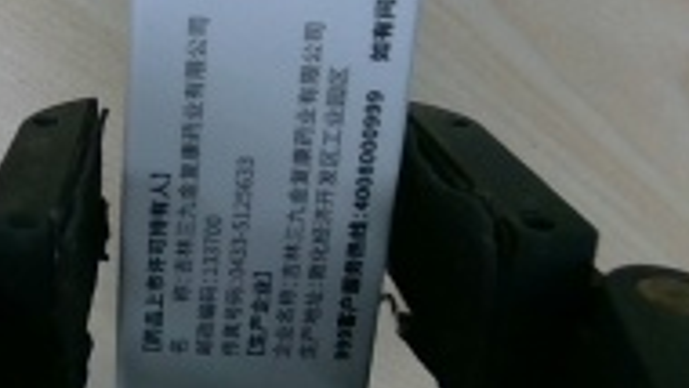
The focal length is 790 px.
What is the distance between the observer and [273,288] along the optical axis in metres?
0.074

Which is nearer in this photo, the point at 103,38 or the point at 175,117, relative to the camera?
the point at 175,117

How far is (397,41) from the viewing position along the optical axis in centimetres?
6.7

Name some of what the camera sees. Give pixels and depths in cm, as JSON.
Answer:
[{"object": "carton", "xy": [277, 41], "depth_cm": 6.4}]

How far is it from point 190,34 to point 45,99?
112mm

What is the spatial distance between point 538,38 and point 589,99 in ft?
0.064

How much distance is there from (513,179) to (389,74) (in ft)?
0.077

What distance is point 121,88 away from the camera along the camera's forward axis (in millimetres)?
165

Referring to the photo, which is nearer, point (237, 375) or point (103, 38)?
point (237, 375)

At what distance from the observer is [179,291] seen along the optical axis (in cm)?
7.3

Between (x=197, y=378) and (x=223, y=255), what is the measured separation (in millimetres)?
16

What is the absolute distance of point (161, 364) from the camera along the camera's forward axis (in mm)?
78

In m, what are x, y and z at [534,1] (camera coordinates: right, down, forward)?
(0.040, -0.042, 0.181)

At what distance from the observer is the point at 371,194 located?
2.86 inches

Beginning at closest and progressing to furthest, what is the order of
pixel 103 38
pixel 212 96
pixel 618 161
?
pixel 212 96
pixel 103 38
pixel 618 161

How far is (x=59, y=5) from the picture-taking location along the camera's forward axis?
15.5 cm

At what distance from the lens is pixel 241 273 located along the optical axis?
73mm

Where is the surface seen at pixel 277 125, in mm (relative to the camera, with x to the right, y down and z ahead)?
(-6, -6, 67)
